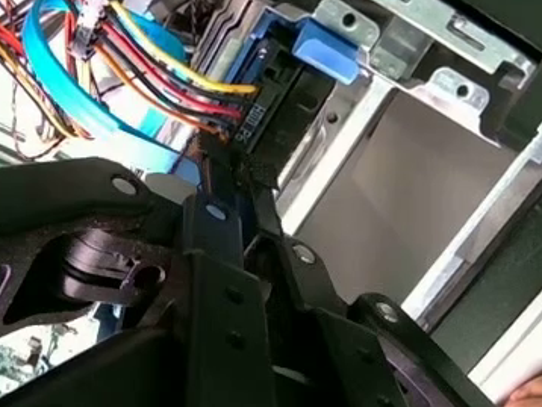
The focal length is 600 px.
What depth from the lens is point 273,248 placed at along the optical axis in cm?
12.8

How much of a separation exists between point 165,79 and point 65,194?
0.227ft

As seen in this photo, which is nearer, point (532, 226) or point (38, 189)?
point (38, 189)

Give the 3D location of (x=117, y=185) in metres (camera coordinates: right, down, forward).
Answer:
(-0.028, -0.003, 0.108)

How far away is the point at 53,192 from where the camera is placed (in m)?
0.095

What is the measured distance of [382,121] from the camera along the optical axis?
0.311 metres

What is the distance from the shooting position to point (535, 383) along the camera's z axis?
414 millimetres

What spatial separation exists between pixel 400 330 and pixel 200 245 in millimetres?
43

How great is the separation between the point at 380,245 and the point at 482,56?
0.114 meters

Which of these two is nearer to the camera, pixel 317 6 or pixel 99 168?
pixel 99 168

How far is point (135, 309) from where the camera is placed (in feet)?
0.365

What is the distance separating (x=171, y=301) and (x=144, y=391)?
2.0cm

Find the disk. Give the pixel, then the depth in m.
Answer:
(315,49), 0.153 m

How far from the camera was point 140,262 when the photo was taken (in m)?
0.107

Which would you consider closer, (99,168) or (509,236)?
(99,168)

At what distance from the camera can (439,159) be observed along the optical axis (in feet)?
0.783

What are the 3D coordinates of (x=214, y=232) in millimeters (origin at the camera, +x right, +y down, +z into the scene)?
(-11, 6, 115)

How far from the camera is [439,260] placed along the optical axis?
176 mm
